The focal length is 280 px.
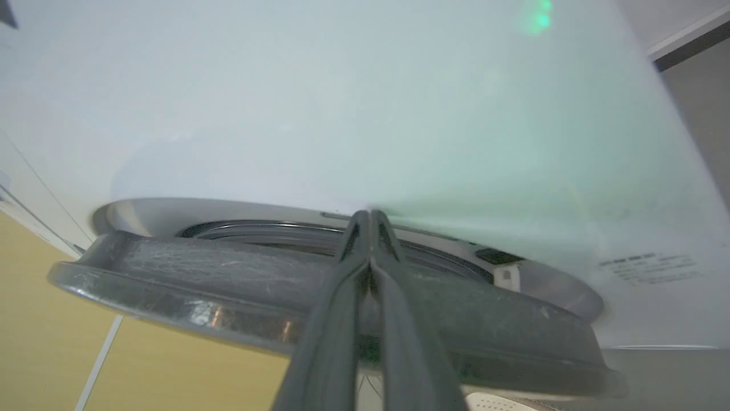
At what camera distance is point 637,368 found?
415mm

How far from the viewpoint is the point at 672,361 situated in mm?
388
